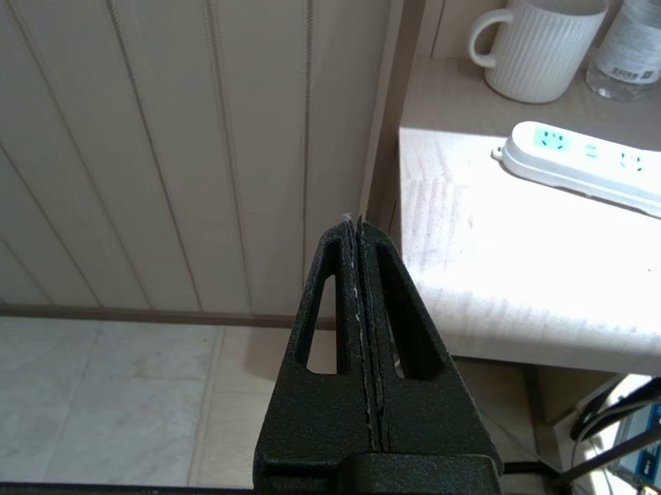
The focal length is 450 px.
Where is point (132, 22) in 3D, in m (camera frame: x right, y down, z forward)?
(-0.258, -0.293, 0.571)

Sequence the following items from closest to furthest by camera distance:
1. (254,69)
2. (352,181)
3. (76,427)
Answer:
(254,69) < (352,181) < (76,427)

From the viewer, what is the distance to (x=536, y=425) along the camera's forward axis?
1.015 metres

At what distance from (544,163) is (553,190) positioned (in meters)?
0.024

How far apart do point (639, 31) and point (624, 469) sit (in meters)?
0.867

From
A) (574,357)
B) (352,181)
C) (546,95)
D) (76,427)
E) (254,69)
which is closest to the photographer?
(574,357)

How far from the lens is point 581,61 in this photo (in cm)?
50.8

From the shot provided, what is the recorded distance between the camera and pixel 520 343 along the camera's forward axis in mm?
357

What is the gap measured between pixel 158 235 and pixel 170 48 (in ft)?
1.402

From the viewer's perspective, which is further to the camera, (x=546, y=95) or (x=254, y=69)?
(x=254, y=69)

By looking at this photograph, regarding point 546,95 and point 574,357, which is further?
point 546,95

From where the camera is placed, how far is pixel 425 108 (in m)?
0.464

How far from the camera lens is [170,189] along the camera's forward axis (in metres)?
0.809

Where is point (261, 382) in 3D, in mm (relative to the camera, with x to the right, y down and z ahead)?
(-171, 329, 1078)

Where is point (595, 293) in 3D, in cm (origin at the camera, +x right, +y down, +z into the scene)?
(19.0, 3.3, 32.8)

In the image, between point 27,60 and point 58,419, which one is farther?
point 58,419

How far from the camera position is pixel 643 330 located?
34.4 centimetres

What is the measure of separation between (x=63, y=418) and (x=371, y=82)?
1.012m

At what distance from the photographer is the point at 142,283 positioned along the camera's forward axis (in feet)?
3.503

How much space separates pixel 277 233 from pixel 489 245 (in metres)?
0.589

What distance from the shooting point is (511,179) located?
0.399 metres

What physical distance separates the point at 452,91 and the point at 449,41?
2.85 inches

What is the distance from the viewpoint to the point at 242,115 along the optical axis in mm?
675
